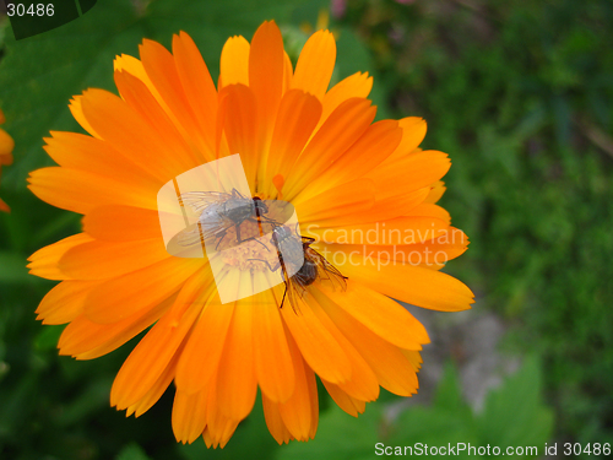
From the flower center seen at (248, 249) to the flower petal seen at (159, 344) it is 2cm.
